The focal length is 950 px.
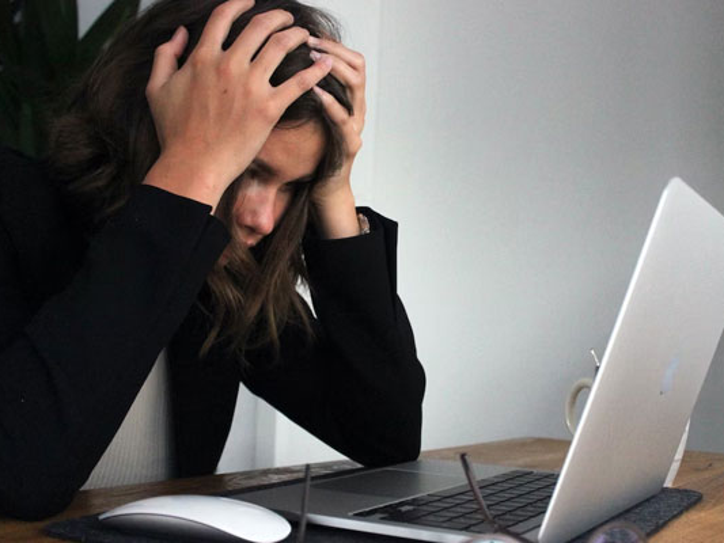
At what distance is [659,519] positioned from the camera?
77cm

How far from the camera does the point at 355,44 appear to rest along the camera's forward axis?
96.0 inches

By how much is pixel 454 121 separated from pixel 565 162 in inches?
13.9

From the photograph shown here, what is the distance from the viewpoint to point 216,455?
1186 mm

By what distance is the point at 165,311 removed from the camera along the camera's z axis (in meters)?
0.76

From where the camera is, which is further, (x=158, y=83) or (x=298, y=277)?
(x=298, y=277)

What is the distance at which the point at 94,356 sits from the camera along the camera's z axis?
2.39ft

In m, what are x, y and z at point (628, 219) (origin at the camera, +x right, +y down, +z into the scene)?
(0.68, -0.13, 2.40)

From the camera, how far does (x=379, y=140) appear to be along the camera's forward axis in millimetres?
2697

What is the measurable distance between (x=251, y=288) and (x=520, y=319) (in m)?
1.54

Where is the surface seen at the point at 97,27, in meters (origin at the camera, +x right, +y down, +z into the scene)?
(-0.64, -0.59, 2.34)

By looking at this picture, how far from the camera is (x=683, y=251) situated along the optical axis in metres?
0.65

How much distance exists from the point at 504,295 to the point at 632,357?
1978mm

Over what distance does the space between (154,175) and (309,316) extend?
487mm

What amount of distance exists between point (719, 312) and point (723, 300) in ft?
0.04

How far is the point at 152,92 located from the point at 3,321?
251mm

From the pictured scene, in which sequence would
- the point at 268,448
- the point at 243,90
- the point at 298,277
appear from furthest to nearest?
the point at 268,448
the point at 298,277
the point at 243,90

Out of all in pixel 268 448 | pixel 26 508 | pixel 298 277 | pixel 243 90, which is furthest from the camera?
pixel 268 448

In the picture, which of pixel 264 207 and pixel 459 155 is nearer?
pixel 264 207

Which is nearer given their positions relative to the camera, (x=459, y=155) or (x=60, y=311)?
(x=60, y=311)

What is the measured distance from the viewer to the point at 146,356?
0.75 meters

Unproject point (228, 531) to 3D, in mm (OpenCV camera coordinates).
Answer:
(-84, 164, 603)

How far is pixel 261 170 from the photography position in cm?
97
